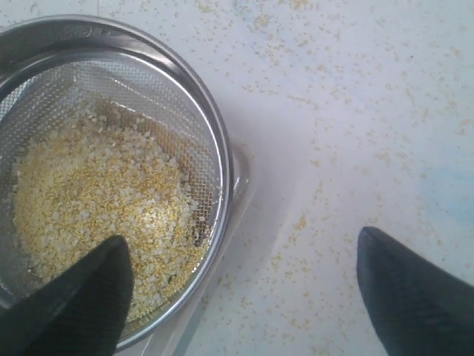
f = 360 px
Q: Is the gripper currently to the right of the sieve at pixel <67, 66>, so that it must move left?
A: yes
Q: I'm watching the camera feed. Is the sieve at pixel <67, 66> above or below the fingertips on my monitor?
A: above
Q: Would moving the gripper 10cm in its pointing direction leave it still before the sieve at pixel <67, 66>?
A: yes
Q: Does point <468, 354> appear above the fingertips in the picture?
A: no
